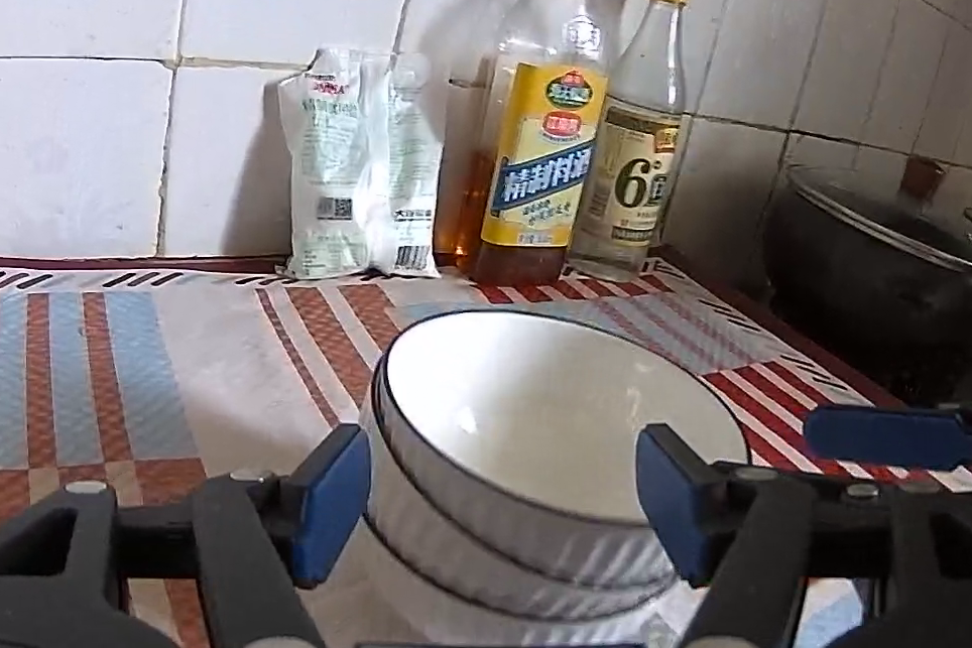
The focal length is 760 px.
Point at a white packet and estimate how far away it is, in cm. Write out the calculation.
Location: (361, 117)
Edge pixels: (361, 53), (366, 269)
Size in the image = √((366 - 361)² + (269 - 53)²) = 216 px
Actual size ≈ 14.7 cm
Distance from the camera = focal length · actual size / size in the image = 760 · 14.7 / 216 = 51.7 cm
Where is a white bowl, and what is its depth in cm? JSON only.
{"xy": [512, 417], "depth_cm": 26.0}
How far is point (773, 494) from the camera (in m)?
0.09
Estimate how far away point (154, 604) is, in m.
0.23
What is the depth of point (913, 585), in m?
0.07
